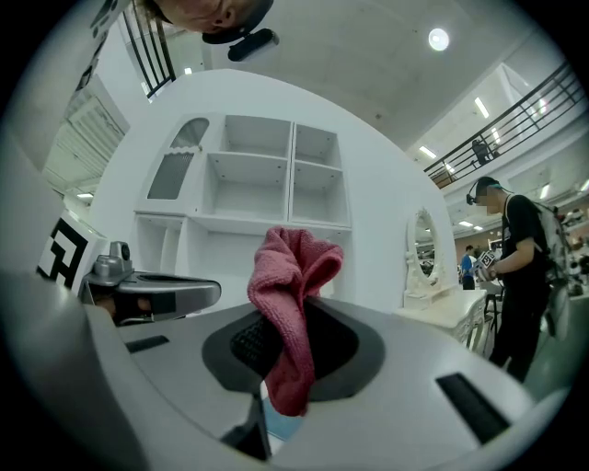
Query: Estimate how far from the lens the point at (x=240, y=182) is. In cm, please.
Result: approximately 78.5 cm
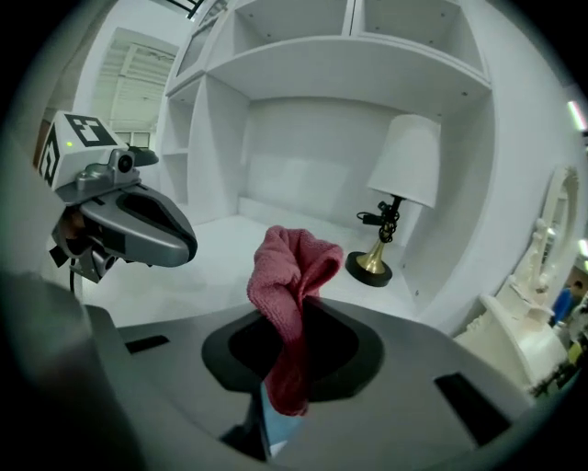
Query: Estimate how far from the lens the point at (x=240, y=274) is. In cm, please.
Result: approximately 27.5 cm
